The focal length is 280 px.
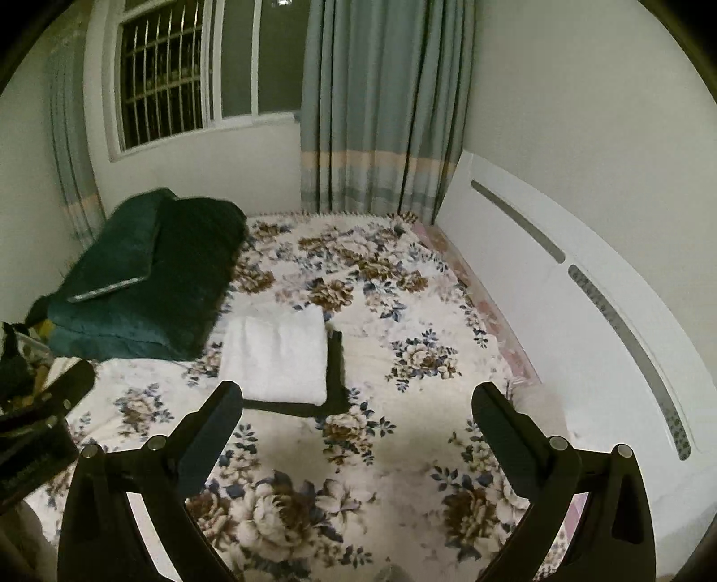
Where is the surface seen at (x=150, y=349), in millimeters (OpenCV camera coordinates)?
(-617, 134, 636)

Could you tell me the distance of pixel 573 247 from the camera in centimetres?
62.0

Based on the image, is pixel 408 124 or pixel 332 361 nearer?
pixel 332 361

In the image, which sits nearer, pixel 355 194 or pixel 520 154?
pixel 520 154

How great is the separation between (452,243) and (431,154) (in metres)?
0.505

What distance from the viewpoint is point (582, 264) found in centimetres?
58.7

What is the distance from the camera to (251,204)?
56.37 inches

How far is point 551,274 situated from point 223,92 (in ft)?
5.860

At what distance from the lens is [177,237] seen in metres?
0.814

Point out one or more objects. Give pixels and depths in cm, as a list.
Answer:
- dark cloth (336, 372): 67.1 cm

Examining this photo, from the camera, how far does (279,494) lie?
45.4 cm

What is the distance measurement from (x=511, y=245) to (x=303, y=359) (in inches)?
33.17

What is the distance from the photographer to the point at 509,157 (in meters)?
0.882

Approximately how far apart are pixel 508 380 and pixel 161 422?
3.151ft

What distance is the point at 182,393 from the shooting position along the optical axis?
1.957 ft

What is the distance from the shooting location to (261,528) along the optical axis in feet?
1.271

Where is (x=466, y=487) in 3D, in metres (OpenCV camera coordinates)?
(0.244, 0.413, 0.482)

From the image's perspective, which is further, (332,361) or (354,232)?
(354,232)
